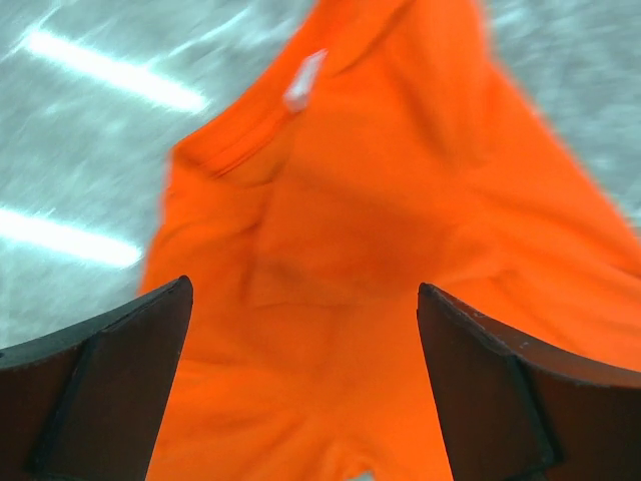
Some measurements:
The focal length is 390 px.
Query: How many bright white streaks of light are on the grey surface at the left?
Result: Two
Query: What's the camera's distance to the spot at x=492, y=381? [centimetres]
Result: 8.4
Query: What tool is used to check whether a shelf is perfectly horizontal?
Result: A spirit level
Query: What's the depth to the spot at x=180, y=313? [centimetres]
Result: 13.8
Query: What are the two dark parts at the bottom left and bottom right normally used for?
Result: They are gripper fingers, used for grasping and holding things.
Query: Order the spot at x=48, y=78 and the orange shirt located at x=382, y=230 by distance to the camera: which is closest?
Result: spot at x=48, y=78
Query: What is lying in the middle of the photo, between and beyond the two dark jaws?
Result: A piece of orange fabric
